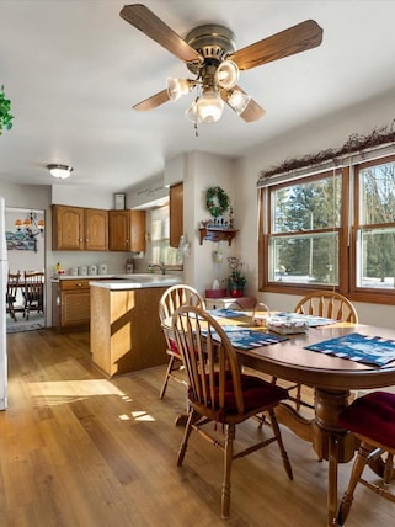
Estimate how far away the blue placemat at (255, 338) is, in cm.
164.1
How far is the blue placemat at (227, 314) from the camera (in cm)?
233.8
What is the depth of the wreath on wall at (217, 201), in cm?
371.3
